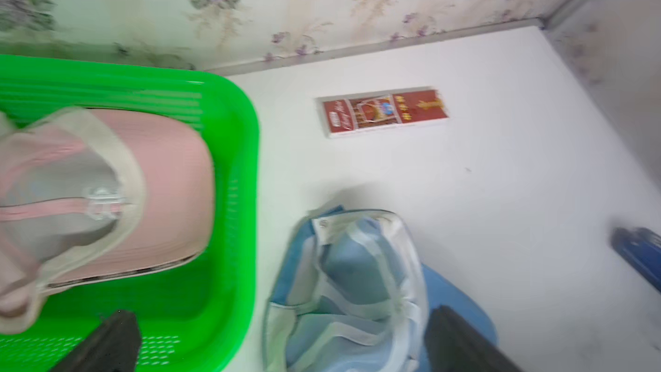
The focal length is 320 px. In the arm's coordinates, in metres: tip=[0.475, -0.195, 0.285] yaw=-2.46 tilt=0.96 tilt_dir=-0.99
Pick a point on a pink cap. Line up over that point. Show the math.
Pink cap: pixel (85, 201)
Going straight down, the gripper lands at: (253, 320)
Error right in the picture ≈ -0.180 m
Error up in the picture ≈ 0.106 m
Picture right, in the arm's axes = (cos(yaw), sin(yaw)) = (cos(-2.46), sin(-2.46)) = (-0.777, -0.630)
Picture up, in the arm's axes = (-sin(yaw), cos(yaw)) = (0.630, -0.777)
Move = error right × picture right + error up × picture up = -0.180 × (-0.777, -0.630) + 0.106 × (0.630, -0.777) = (0.207, 0.031) m
New position = tip + move = (0.475, -0.195) + (0.207, 0.031) = (0.682, -0.164) m
Length of the move = √(0.207² + 0.031²) = 0.209 m
Lined up already (within 0.02 m)? 0.209 ≥ 0.02, so no
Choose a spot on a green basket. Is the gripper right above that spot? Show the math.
Green basket: pixel (192, 304)
Going straight down, the gripper lands at: (253, 320)
Error right in the picture ≈ -0.060 m
Error up in the picture ≈ 0.014 m
Picture right, in the arm's axes = (cos(yaw), sin(yaw)) = (cos(-2.46), sin(-2.46)) = (-0.777, -0.630)
Picture up, in the arm's axes = (-sin(yaw), cos(yaw)) = (0.630, -0.777)
Move = error right × picture right + error up × picture up = -0.060 × (-0.777, -0.630) + 0.014 × (0.630, -0.777) = (0.055, 0.027) m
New position = tip + move = (0.475, -0.195) + (0.055, 0.027) = (0.530, -0.168) m
Length of the move = √(0.055² + 0.027²) = 0.061 m
Lined up (within 0.02 m)? 0.061 ≥ 0.02, so no
